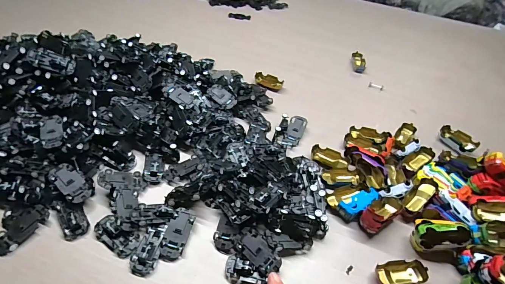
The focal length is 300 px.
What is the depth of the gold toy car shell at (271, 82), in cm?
64.6
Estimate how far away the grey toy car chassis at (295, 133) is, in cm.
54.2
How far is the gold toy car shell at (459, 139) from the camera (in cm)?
55.4
